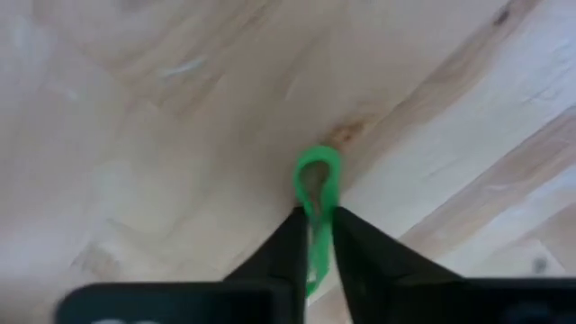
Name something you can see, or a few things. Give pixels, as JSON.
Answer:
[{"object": "small green rubber band", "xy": [317, 176]}]

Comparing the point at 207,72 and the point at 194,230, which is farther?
the point at 194,230

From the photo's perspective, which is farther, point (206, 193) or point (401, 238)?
point (401, 238)

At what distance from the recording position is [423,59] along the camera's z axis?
9.0 centimetres

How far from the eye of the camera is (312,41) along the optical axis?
0.269 ft

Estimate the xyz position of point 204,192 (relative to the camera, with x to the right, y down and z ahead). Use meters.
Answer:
(-0.029, 0.009, 0.100)

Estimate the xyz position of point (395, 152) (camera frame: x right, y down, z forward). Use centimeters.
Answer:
(3.8, -0.5, 10.5)

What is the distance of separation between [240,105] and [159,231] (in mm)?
55

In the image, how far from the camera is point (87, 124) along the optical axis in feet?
0.271

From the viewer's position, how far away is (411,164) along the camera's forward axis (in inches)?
4.30

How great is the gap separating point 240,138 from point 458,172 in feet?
0.282

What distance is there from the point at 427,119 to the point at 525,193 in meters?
0.068

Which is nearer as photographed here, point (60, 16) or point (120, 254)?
point (60, 16)

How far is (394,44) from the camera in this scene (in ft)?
0.283

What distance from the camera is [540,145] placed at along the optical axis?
4.53 inches

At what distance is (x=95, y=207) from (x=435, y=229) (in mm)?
134

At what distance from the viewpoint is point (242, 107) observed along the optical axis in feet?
0.289

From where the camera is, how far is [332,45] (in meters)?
0.084
